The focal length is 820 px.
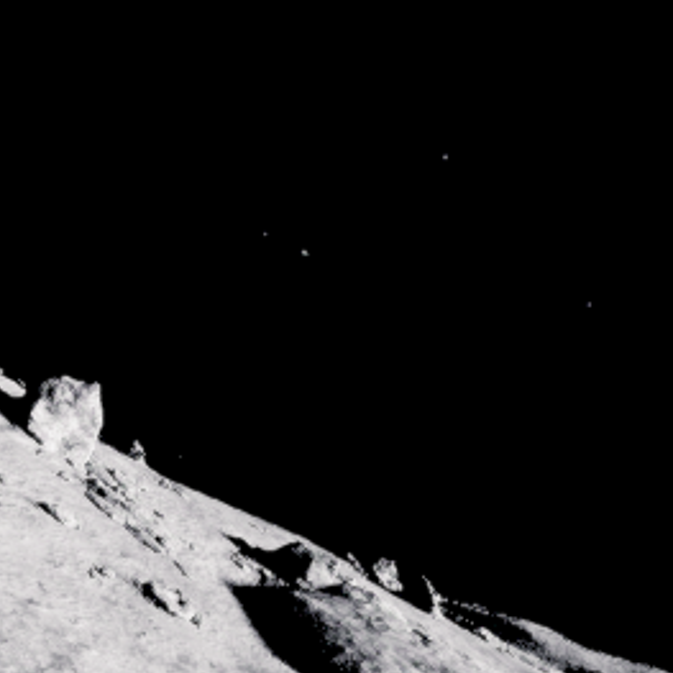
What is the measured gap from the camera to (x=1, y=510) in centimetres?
1728

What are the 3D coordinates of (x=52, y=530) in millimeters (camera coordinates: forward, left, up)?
(18596, 6865, -4777)

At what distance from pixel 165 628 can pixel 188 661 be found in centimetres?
205

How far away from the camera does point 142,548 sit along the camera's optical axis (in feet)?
79.0

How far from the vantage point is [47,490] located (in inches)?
901

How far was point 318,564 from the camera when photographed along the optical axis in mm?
37701

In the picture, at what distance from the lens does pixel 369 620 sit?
28650 millimetres

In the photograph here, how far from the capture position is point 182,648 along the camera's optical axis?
15.2m

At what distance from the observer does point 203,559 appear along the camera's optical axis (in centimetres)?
2947

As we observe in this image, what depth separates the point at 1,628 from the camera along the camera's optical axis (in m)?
9.20

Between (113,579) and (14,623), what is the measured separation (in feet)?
28.1

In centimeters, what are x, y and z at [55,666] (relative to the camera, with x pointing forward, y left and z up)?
(882, 328, -393)

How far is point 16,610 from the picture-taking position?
10.6 metres

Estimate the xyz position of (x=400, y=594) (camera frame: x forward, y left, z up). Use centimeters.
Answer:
(7184, -527, -2285)
